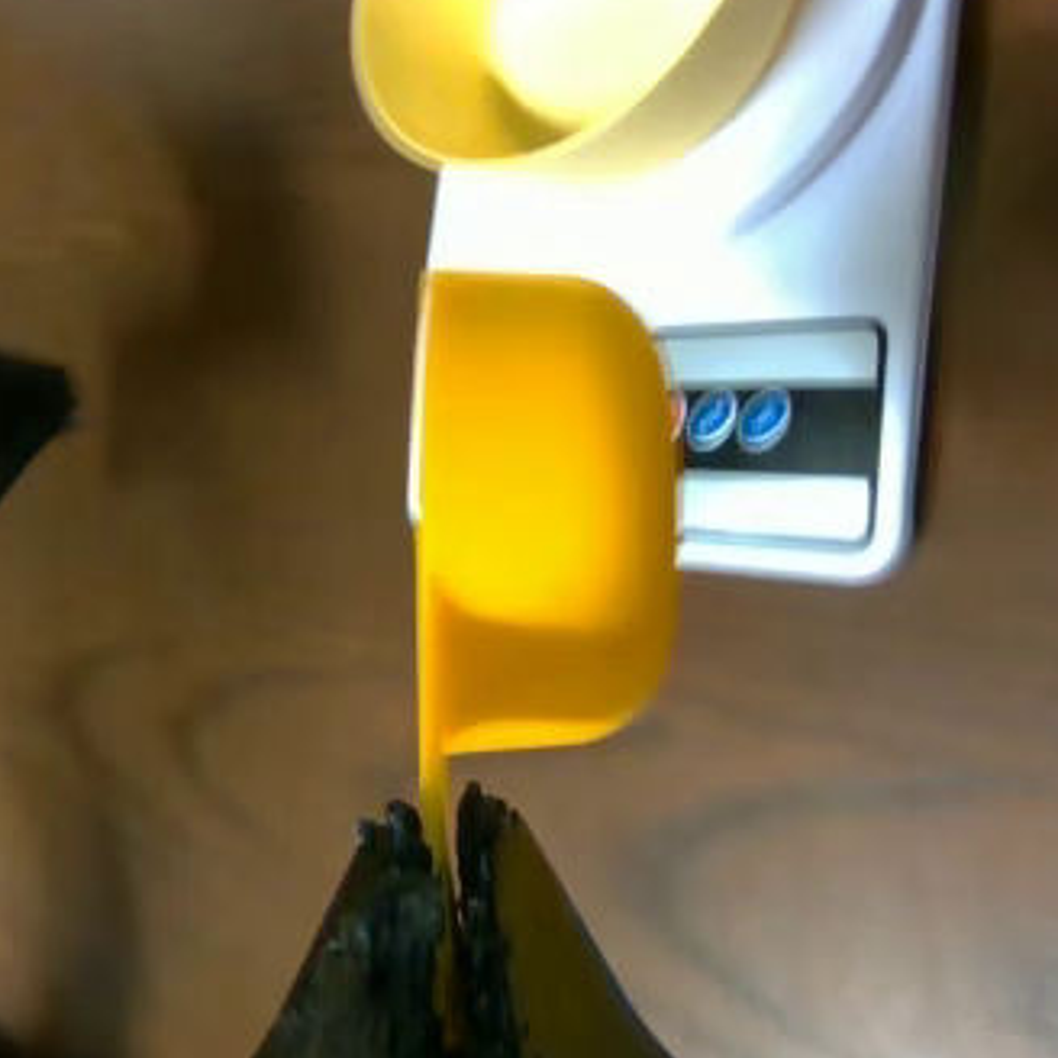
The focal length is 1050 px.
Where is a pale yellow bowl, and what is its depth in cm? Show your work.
Pixel: (559, 62)
Edge pixels: (353, 64), (766, 64)
Span in the image = 766 - 353 = 413 px
Physical span ≈ 10.4 cm
Depth = focal length * physical span / span in the image = 1050 * 10.4 / 413 = 26.4 cm
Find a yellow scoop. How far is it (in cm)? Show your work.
Pixel: (543, 398)
Edge pixels: (546, 279), (546, 746)
Span in the image = 746 - 279 = 467 px
Physical span ≈ 4.7 cm
Depth = focal length * physical span / span in the image = 1050 * 4.7 / 467 = 10.6 cm
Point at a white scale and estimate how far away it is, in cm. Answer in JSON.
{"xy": [759, 243], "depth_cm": 26.3}
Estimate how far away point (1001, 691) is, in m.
0.24
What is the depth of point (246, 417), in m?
0.42
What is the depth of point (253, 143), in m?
0.44
